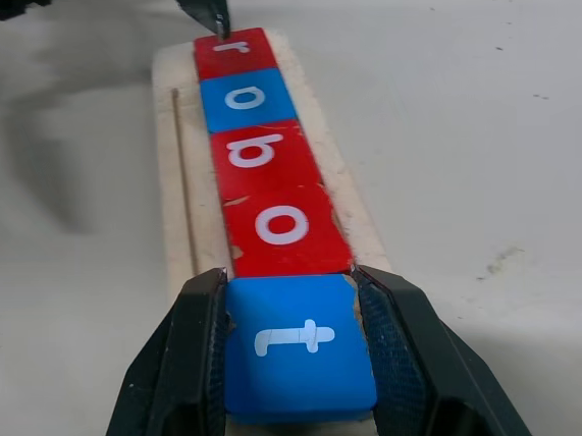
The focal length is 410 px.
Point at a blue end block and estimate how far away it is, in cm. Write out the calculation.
Position in the image: (298, 357)
Endpoints: (296, 277), (301, 421)
Span in the image = sqrt((301 - 296)^2 + (421 - 277)^2) = 144 px
Real span: about 3.1 cm
Distance from the camera = focal length * real span / span in the image = 410 * 3.1 / 144 = 8.8 cm
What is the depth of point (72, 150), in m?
0.15
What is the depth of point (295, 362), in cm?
8.2
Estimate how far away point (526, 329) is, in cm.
10.7
